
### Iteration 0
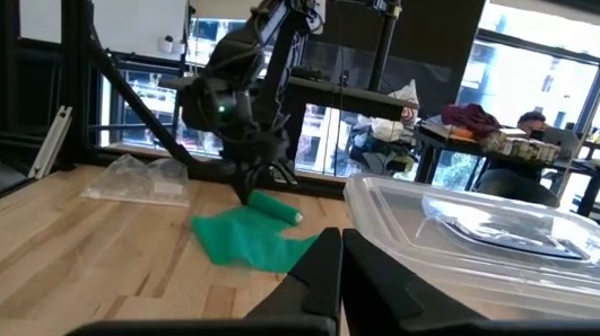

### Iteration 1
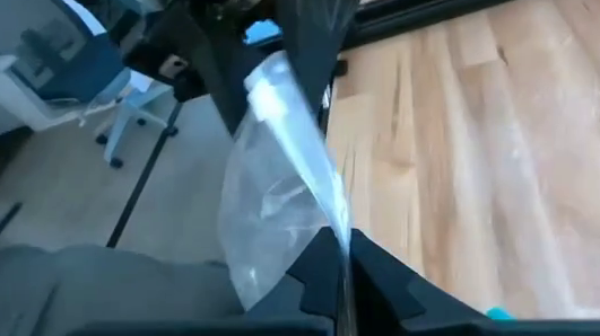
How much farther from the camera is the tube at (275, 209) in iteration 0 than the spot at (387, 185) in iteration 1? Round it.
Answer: 29 centimetres
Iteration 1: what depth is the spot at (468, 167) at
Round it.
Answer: Around 31 centimetres
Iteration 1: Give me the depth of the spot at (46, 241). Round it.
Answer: Around 200 centimetres
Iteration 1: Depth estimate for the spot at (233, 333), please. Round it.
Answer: Around 3 centimetres
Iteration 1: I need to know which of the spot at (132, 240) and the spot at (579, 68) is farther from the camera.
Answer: The spot at (132, 240)
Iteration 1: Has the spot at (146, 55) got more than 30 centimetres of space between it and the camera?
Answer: No
